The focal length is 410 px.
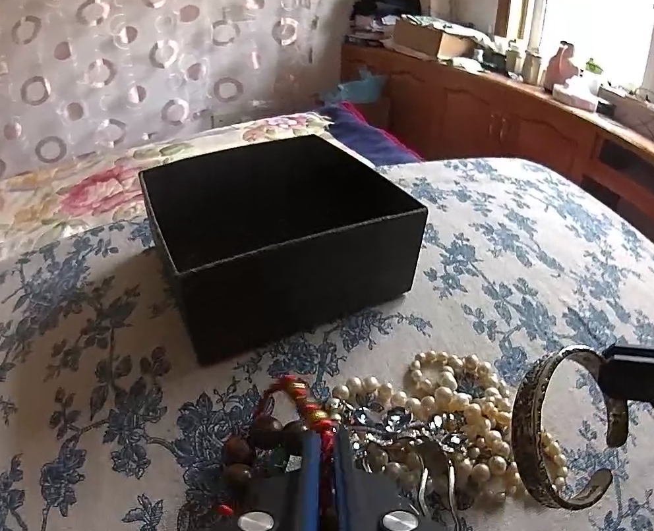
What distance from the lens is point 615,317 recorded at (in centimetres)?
23.1

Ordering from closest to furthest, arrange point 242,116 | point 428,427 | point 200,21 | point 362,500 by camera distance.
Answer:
point 362,500
point 428,427
point 200,21
point 242,116

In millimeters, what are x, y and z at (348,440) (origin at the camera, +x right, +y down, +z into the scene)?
(6, 48, 105)

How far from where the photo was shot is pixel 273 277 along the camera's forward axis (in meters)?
0.17

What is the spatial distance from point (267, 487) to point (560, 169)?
144.4 centimetres

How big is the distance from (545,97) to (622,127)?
30.3 centimetres

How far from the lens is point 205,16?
1.66 m

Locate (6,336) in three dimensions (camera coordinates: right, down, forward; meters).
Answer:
(-0.202, 0.034, 0.195)

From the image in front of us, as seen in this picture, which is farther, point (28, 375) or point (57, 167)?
point (57, 167)

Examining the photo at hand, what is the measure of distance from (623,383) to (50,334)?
0.29 meters

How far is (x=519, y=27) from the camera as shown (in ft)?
5.25

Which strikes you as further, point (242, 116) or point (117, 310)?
point (242, 116)

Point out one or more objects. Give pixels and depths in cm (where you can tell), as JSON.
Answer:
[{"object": "red cord bracelet", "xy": [307, 413]}, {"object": "black open box", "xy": [287, 242]}, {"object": "silver hair comb", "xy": [403, 427], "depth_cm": 14.2}]

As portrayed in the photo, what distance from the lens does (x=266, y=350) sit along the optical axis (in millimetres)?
196

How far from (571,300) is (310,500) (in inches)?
9.39

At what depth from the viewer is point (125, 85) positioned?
5.423 feet

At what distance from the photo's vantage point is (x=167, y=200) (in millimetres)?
249

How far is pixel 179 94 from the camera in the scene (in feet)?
5.99
